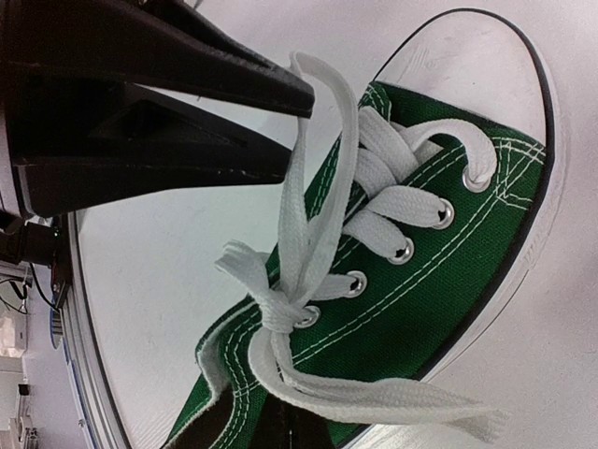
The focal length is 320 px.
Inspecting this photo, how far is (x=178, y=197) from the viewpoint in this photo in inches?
9.96

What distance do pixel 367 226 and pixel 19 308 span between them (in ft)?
2.81

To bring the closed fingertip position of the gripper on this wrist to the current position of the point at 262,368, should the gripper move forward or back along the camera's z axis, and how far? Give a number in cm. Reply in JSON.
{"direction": "back", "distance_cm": 1.9}

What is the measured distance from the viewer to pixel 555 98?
3.16 inches

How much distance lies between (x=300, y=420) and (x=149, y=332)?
0.22 metres

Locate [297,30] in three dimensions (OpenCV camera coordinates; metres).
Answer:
(0.004, -0.148, 0.215)

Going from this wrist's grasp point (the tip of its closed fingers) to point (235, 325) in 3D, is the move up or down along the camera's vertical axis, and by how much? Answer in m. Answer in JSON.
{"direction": "up", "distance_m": 0.023}

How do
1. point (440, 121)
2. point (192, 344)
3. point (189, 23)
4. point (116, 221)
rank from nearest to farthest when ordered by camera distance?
point (189, 23), point (440, 121), point (192, 344), point (116, 221)

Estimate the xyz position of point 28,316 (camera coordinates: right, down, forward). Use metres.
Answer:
(-0.660, 0.229, 0.596)

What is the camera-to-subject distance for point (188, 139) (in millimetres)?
79

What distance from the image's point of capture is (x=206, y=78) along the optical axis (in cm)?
6.6

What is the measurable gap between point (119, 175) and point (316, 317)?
71mm

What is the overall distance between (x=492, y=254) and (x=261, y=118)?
170 millimetres

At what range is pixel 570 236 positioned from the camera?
9.3 centimetres

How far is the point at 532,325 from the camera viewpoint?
95 millimetres

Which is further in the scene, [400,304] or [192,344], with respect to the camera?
[192,344]

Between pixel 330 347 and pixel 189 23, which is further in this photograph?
pixel 330 347

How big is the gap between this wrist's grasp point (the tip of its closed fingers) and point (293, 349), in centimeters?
1.3

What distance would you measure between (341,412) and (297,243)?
1.78 inches

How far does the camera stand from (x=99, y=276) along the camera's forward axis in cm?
33.2

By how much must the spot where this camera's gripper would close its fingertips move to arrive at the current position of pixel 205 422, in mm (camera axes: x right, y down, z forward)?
(-36, 25, 12)

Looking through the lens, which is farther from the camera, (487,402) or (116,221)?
(116,221)

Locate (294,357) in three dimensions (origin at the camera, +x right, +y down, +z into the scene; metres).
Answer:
(0.001, 0.044, 0.102)

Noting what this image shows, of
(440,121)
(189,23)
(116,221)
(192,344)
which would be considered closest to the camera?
(189,23)

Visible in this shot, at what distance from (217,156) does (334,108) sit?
11.4 centimetres

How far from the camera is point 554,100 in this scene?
8.0 cm

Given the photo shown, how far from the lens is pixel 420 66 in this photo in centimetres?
10.1
